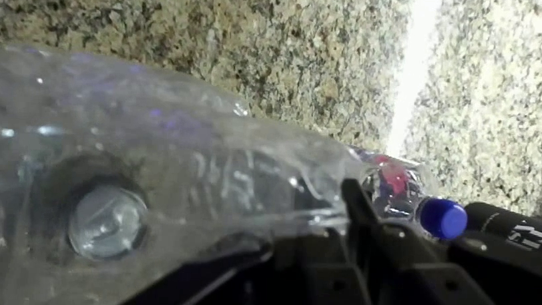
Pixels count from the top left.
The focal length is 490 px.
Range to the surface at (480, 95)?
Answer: Along the camera's viewing axis, the surface at (480, 95) is 604 millimetres out.
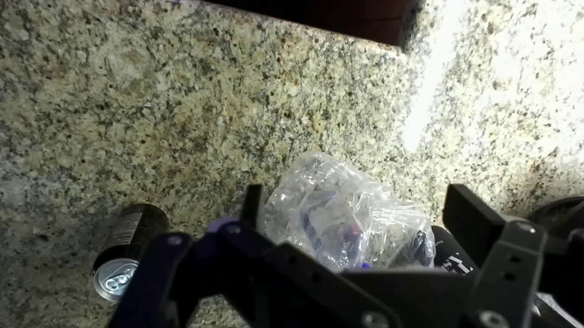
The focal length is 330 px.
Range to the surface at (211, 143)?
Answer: Along the camera's viewing axis, the surface at (211, 143) is 440 millimetres out.
